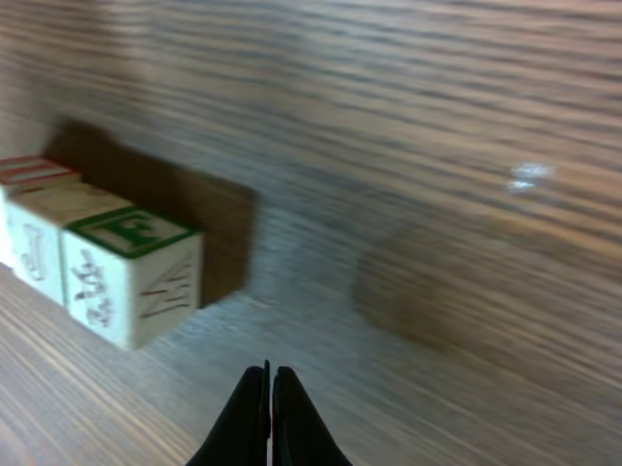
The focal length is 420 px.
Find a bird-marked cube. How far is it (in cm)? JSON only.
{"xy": [132, 251], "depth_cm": 11.4}
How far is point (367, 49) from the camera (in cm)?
9.1
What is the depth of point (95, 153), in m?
0.152
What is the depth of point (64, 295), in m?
0.131
